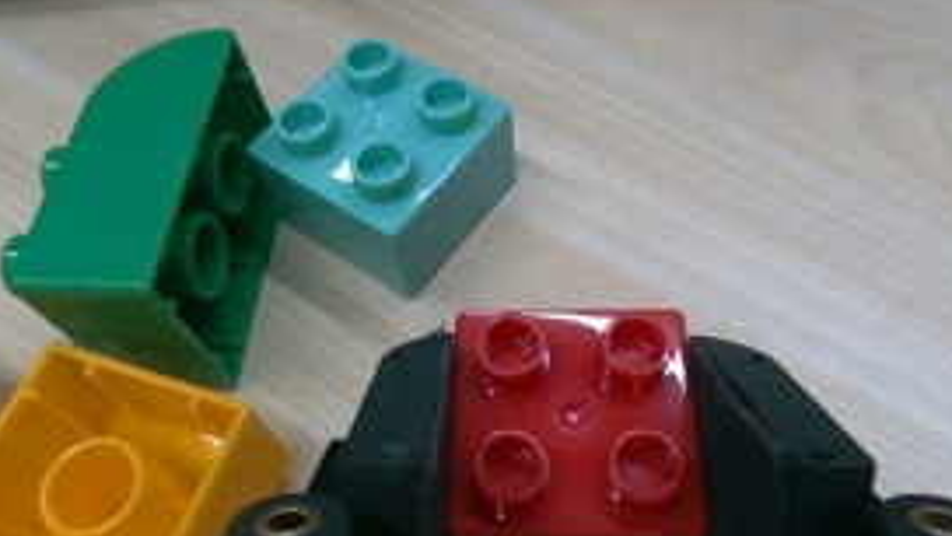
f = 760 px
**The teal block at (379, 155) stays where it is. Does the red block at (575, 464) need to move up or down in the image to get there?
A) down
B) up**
B)

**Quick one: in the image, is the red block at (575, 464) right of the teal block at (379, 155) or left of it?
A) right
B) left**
A)

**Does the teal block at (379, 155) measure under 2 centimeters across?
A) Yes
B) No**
B)

